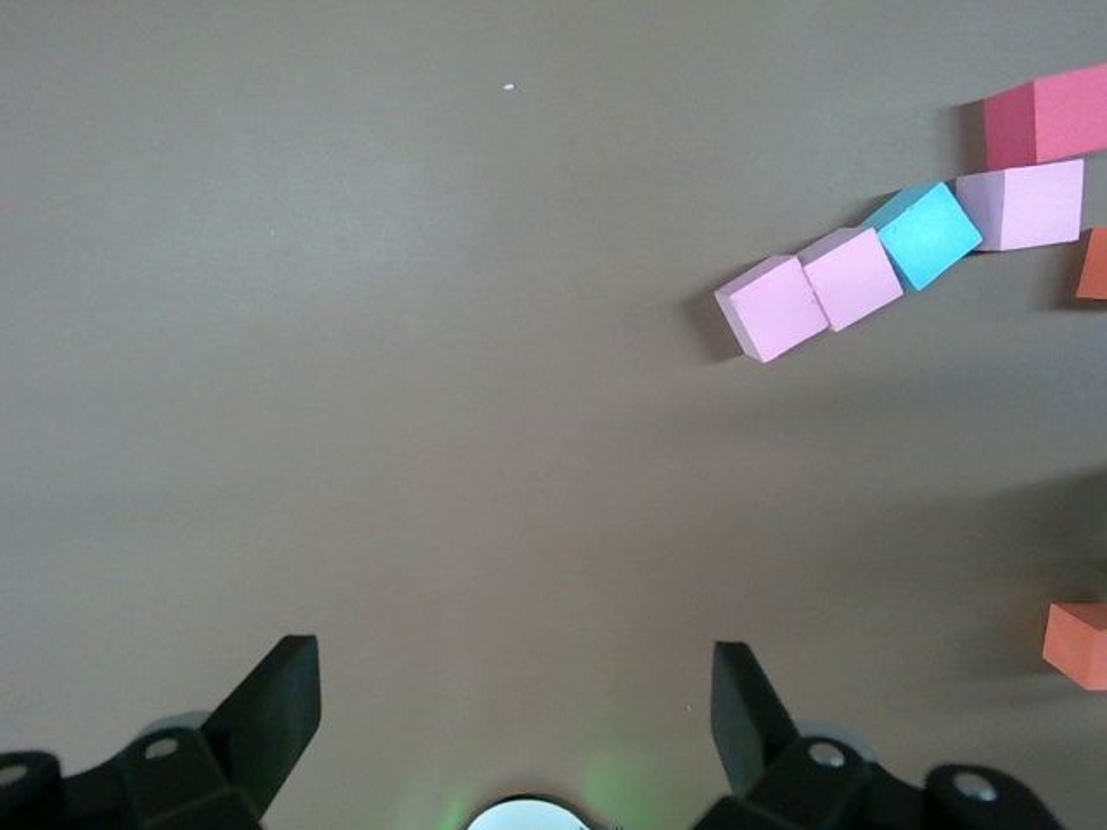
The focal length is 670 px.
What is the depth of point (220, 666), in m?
0.679
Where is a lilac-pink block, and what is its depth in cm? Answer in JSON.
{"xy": [770, 306], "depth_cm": 53.0}
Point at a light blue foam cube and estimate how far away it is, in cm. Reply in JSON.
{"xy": [924, 229], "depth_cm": 51.7}
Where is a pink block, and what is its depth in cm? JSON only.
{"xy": [1021, 206], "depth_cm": 50.9}
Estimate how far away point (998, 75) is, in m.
0.544
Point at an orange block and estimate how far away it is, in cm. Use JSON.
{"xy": [1075, 649], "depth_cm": 61.5}
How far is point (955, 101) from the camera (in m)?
0.549
